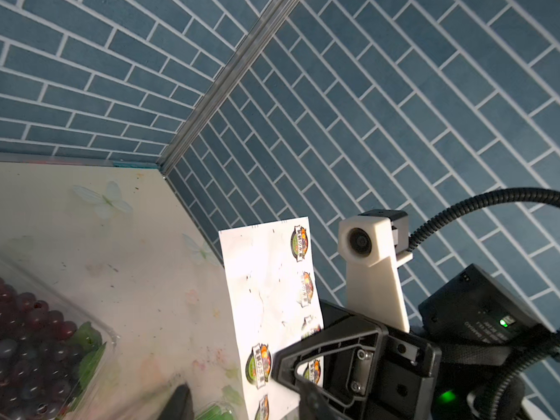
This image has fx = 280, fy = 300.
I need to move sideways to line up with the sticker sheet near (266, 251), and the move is 1.4 cm right.
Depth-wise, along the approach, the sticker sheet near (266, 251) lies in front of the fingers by 8.9 cm.
